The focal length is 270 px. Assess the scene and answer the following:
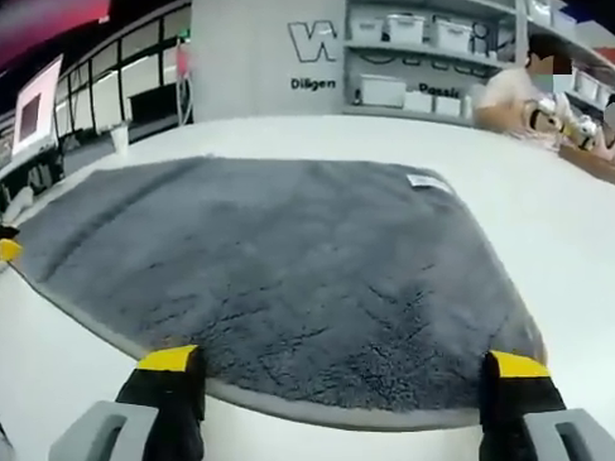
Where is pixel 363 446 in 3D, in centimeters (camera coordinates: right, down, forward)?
(1.9, 8.5, 7.8)

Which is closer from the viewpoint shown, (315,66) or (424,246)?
(424,246)

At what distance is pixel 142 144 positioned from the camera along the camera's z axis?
2.664 feet

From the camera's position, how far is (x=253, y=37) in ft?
7.28

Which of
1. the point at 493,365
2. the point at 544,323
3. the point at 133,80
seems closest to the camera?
the point at 493,365

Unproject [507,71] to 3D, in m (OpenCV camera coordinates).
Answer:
(0.929, -0.776, 0.835)

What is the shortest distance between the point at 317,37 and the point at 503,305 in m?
2.85

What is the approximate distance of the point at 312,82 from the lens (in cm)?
242.0

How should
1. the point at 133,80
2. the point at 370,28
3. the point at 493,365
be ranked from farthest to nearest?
the point at 133,80 → the point at 370,28 → the point at 493,365

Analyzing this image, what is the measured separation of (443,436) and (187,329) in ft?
0.46

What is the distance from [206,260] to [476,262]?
0.659ft

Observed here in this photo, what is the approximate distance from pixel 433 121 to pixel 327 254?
2.30 meters

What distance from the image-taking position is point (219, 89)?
2.50 meters

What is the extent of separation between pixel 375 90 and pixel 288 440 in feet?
7.85

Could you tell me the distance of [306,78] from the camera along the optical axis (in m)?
2.41

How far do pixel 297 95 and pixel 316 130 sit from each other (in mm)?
2163

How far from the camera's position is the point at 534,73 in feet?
2.35

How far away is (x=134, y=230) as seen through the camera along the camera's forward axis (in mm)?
238

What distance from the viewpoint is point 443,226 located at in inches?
8.38

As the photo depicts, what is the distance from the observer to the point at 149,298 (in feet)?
0.50

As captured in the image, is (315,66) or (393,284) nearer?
(393,284)

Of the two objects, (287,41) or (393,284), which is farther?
(287,41)

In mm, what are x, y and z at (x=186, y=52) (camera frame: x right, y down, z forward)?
(-1369, -1904, 2197)
